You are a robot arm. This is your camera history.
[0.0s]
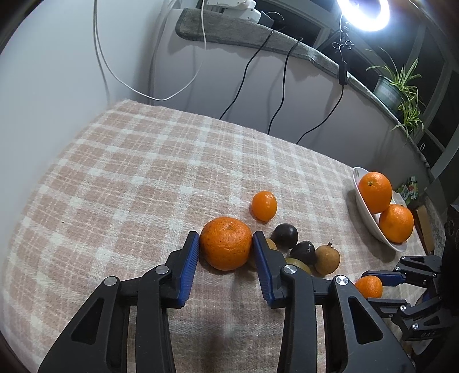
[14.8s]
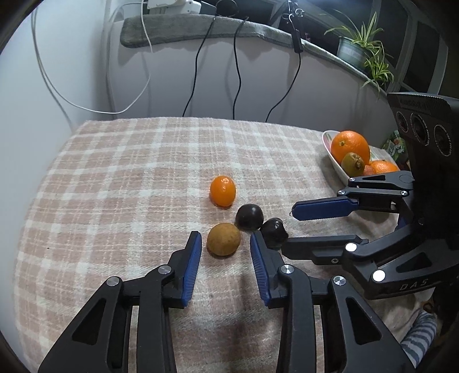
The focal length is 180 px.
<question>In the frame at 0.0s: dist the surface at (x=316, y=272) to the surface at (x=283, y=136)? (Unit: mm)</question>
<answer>429 mm or so.</answer>
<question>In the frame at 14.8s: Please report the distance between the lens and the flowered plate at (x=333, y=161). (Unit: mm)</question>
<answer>204 mm or so.</answer>
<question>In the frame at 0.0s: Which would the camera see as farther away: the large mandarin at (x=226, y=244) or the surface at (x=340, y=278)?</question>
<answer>I think the large mandarin at (x=226, y=244).</answer>
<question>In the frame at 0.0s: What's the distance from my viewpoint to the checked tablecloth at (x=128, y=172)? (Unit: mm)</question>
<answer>It's 155 mm away.</answer>
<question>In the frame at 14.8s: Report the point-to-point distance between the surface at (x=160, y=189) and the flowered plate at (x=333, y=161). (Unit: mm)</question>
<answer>roughly 215 mm</answer>
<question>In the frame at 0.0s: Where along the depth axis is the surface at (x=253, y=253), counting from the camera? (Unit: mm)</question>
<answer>That's 122 mm.</answer>
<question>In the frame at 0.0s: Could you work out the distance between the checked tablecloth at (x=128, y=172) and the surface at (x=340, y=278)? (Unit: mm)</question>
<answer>That's roughly 186 mm.</answer>
